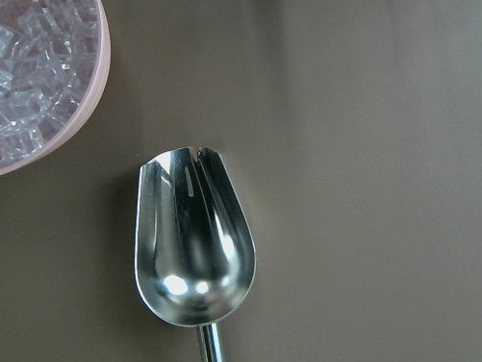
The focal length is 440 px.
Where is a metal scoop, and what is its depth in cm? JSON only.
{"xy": [193, 241], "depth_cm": 37.5}
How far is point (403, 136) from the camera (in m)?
0.411
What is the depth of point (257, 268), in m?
0.400
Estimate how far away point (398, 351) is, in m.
0.403
